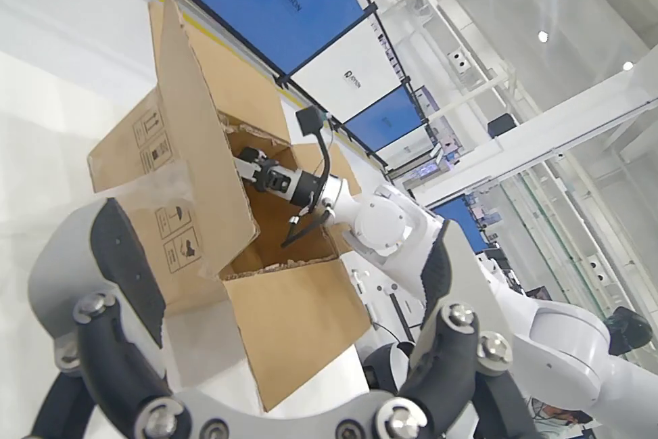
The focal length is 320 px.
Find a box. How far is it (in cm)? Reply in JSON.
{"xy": [213, 243], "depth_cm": 28.5}
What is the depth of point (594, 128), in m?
5.50
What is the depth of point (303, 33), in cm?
287.7
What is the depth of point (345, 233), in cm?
48.6
